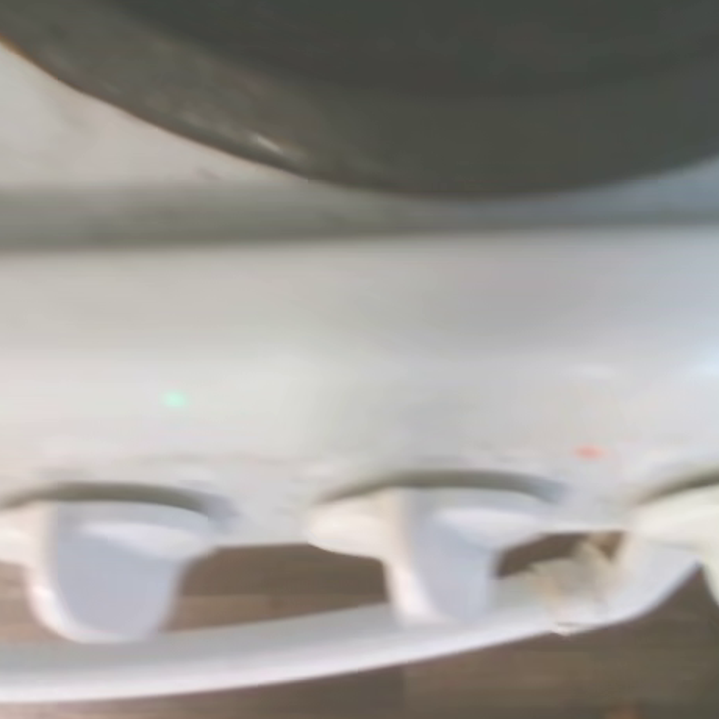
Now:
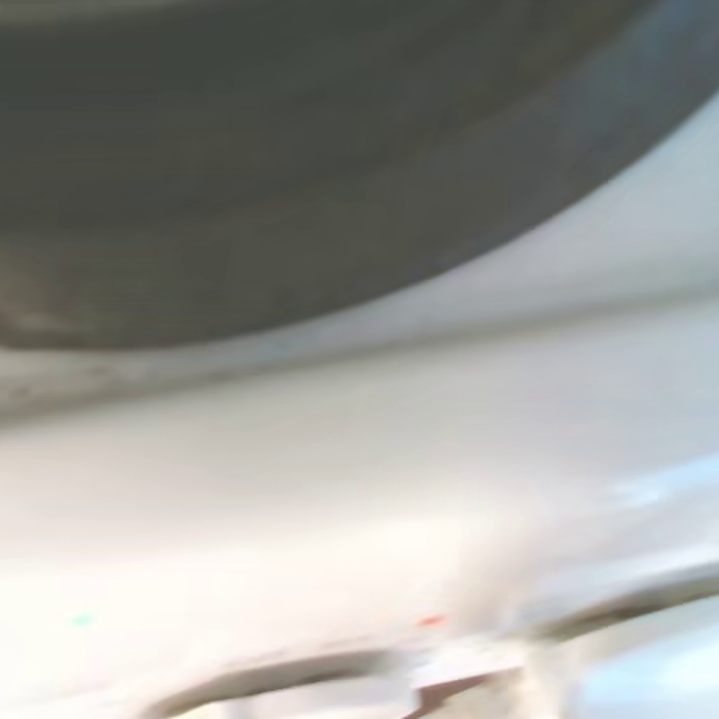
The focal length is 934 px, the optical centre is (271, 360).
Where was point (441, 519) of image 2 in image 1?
[634, 362]
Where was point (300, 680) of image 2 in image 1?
[469, 485]
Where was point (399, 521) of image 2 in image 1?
[603, 357]
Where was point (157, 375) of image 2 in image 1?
[435, 223]
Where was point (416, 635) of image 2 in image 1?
[571, 464]
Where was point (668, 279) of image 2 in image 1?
out of view
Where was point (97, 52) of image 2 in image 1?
out of view
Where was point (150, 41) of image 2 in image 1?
out of view
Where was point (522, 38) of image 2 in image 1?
out of view
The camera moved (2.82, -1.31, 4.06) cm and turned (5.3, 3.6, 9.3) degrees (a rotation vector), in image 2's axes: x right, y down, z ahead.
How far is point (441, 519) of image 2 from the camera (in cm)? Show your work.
In image 1: (634, 362)
Lens distortion: small
With the camera's turn undone = (634, 362) rotated by (-5.3, -3.6, -9.3) degrees = (571, 394)
Shift in x = 571 - 441 = 130 px
Pixels from centre = 571 - 271 = 300 px
Depth = (focal length * move right - pixels from centre * move ahead) / shift = (934 * 2.82 - 300 * 4.06) / 130 = (2633.88 - 1218) / 130 = 1415.88 / 130 = 10.9 cm
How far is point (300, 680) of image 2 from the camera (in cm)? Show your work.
In image 1: (469, 485)
Lens distortion: small
With the camera's turn undone = (469, 485) rotated by (-5.3, -3.6, -9.3) degrees = (436, 543)
Shift in y = 543 - 680 = -137 px
Pixels from centre = 543 - 360 = 183 px
Depth = (focal length * move down - pixels from centre * move ahead) / shift = (934 * (-1.31) - 183 * 4.06) / (-137) = (-1223.54 - 742.98) / (-137) = -1966.52 / (-137) = 14.4 cm
